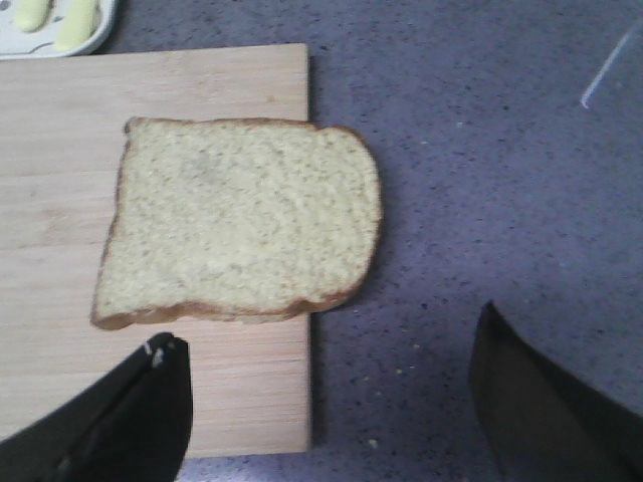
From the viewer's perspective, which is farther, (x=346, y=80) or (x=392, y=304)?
(x=346, y=80)

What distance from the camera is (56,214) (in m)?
0.283

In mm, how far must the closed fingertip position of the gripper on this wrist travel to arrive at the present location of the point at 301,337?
136

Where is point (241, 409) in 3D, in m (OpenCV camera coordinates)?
(-0.037, 0.087, 0.239)

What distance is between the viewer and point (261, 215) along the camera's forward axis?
25.8 cm

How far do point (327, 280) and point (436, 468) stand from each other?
0.104 metres

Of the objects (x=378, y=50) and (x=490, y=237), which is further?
(x=378, y=50)

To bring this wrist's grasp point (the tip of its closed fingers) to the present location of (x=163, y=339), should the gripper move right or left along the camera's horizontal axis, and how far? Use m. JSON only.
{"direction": "left", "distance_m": 0.037}

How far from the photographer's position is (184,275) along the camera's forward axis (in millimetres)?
248

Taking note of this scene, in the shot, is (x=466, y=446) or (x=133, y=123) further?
(x=133, y=123)

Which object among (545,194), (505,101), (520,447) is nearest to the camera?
(520,447)

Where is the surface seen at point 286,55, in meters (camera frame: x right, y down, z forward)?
(-0.020, -0.111, 0.317)

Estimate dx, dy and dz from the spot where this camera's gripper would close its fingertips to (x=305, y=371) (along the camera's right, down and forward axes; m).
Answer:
(-0.009, 0.038, 0.127)

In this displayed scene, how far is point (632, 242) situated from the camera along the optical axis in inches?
10.93

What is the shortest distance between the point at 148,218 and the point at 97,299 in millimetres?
47

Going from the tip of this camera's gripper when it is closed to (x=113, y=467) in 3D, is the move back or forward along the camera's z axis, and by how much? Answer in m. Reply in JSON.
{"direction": "back", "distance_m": 0.038}

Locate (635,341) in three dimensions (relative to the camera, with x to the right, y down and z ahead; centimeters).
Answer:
(16.4, 5.8, 25.7)

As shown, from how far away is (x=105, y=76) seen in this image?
1.041 feet

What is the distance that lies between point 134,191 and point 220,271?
68 mm

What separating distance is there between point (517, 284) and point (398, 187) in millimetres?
86

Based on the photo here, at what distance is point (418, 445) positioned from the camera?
0.243m

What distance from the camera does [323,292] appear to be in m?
0.239

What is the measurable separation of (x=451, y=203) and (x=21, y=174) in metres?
0.253

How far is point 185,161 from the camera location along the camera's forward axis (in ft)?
0.896

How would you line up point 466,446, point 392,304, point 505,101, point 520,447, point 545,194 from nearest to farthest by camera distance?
point 520,447
point 466,446
point 392,304
point 545,194
point 505,101

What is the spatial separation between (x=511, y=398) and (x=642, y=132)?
280 millimetres

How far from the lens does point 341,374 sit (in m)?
0.257
